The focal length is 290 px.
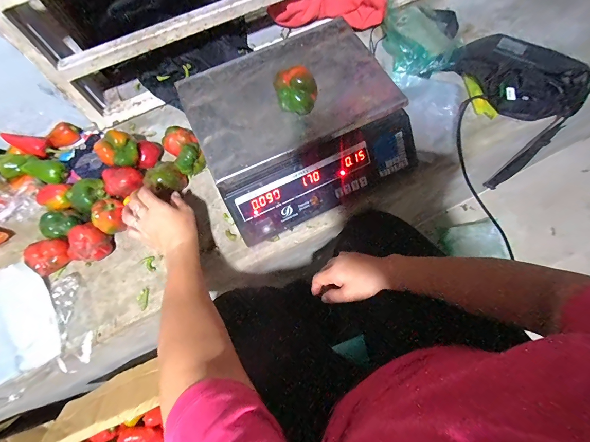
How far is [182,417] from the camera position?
23.3 centimetres

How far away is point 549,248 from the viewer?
3.200 ft

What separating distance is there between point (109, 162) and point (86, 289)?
224mm

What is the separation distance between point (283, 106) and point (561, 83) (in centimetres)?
54.1

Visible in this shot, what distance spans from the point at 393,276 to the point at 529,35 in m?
0.695

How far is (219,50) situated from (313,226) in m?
0.439

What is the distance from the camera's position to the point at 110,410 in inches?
22.17

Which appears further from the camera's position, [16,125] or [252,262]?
[16,125]

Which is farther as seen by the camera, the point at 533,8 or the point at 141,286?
the point at 533,8

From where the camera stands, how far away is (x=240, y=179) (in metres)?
0.452

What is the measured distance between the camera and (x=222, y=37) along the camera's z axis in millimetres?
625

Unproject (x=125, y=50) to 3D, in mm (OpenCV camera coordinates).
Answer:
(-298, -300, 512)

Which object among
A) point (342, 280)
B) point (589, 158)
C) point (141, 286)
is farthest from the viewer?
point (589, 158)

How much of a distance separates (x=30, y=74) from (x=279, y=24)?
48.5 cm

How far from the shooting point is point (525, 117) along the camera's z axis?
23.58 inches

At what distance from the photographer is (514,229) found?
0.999 metres

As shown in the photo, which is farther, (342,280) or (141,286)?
(141,286)

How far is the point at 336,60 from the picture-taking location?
501 millimetres

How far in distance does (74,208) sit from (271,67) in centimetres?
43.1

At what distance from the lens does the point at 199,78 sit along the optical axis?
1.650ft

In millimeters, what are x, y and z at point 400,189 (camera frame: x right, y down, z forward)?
(198, -59, 544)

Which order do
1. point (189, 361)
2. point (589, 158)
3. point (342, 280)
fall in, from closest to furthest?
point (189, 361) → point (342, 280) → point (589, 158)

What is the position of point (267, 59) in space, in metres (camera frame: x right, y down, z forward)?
(-0.048, -0.284, 0.512)
